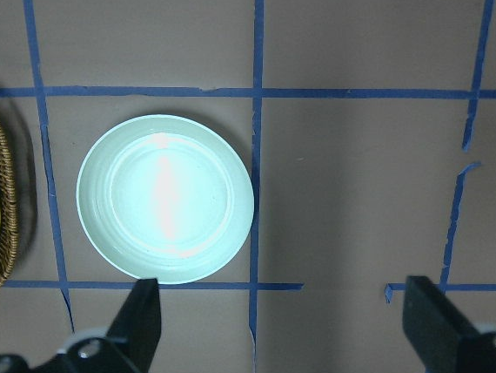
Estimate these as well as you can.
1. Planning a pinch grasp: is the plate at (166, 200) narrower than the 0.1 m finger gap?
No
